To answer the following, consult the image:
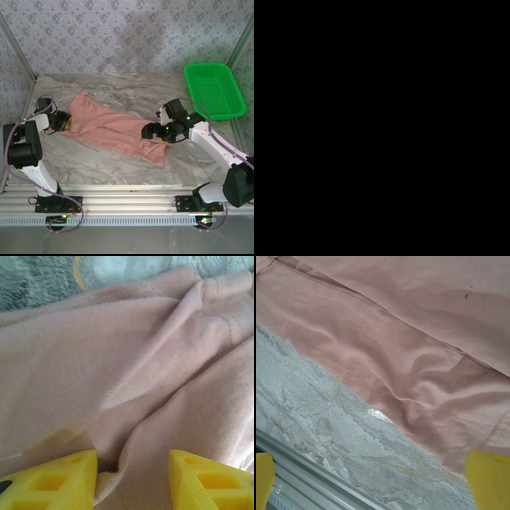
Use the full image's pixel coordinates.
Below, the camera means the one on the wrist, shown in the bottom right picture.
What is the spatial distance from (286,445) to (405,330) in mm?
300

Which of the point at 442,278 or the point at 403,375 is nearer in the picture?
the point at 442,278

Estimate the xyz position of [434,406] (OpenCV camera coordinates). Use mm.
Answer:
(52, 24, 214)

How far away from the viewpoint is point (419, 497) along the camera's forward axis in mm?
244

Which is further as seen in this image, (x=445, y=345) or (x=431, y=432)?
(x=431, y=432)

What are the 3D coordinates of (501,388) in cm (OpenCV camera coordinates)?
(9.8, 0.4, 17.9)

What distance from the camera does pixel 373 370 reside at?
237 millimetres

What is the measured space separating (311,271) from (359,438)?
0.226 m

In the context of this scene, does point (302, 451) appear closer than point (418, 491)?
No

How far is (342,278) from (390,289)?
0.211 feet

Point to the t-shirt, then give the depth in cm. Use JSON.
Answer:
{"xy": [409, 335], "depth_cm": 20.6}

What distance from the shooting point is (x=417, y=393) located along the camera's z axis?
0.215m

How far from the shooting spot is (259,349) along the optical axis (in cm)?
34.8

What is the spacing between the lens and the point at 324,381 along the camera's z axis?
0.284 m

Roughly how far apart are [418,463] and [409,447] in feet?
0.068

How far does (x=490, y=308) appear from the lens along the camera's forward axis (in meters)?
0.174

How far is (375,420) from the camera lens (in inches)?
10.04

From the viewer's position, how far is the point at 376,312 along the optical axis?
21.8cm
